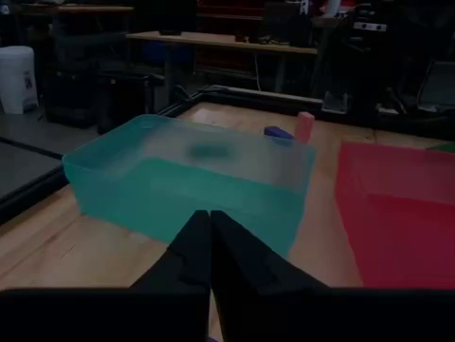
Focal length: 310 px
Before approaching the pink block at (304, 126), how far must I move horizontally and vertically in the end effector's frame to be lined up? Right by 178 mm, down by 38 mm
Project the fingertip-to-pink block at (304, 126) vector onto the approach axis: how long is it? 378 mm
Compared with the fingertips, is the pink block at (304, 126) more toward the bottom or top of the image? Top
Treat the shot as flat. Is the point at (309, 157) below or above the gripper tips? Above
